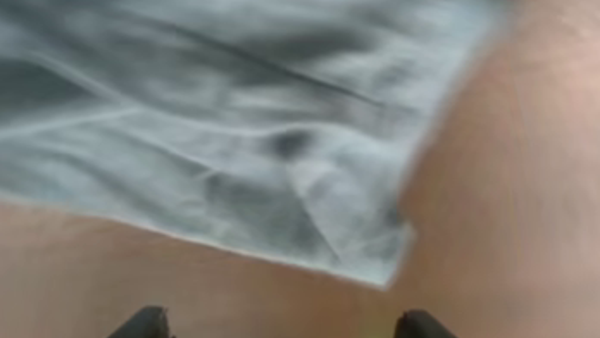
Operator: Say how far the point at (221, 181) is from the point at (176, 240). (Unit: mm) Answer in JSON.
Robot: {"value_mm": 48}
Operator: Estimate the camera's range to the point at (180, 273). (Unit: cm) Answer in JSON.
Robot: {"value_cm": 24.8}
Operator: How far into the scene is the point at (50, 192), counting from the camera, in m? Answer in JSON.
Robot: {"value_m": 0.211}
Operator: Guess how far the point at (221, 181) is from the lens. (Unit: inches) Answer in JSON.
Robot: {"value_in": 7.7}
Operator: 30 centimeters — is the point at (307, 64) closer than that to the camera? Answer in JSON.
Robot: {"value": true}
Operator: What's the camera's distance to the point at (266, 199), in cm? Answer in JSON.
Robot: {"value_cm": 19.9}
